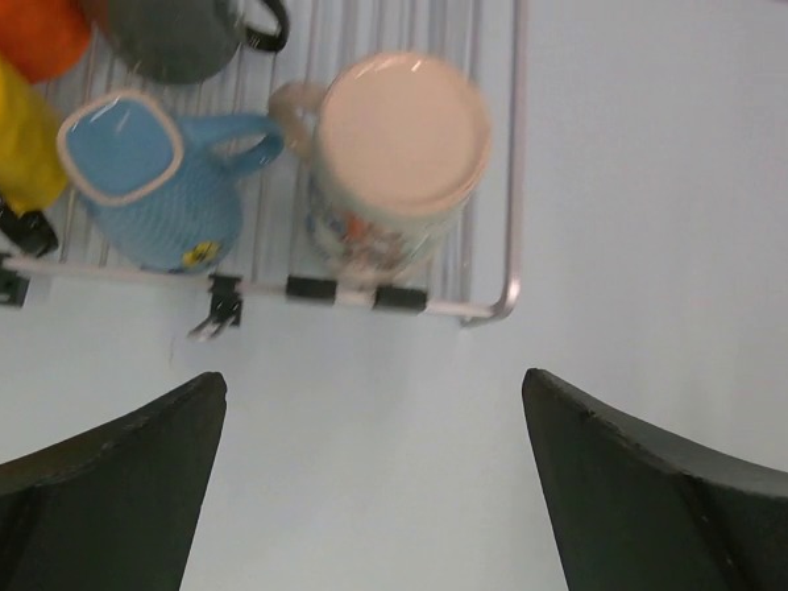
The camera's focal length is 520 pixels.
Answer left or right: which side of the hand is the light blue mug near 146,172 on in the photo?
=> left
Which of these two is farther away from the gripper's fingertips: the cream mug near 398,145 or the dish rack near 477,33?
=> dish rack
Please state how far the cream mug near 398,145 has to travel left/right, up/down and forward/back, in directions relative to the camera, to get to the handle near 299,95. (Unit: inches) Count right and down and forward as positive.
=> -2.0, -2.0, 2.6
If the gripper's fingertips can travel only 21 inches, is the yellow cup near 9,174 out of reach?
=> no
